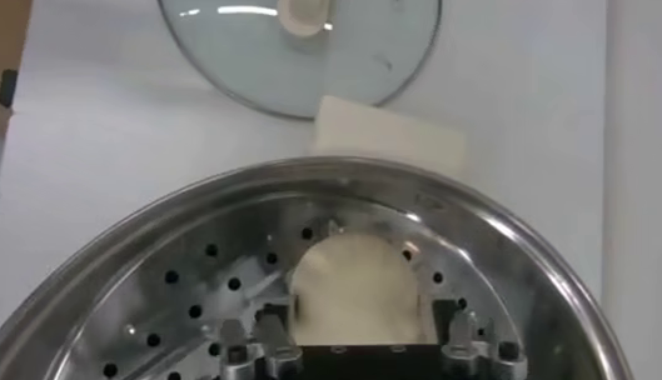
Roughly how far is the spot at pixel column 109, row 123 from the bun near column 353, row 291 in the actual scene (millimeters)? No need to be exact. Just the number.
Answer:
277
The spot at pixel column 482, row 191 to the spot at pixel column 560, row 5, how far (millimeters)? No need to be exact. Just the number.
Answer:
242
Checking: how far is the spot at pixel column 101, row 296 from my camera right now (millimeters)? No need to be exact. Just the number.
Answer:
206
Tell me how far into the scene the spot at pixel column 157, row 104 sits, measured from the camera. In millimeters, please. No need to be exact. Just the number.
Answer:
379
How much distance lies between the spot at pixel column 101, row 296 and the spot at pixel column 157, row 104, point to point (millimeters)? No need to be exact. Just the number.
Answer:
221
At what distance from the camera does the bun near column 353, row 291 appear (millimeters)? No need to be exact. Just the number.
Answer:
228
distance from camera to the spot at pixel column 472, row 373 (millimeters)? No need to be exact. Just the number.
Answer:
145
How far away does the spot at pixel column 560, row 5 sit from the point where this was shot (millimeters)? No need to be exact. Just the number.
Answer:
471
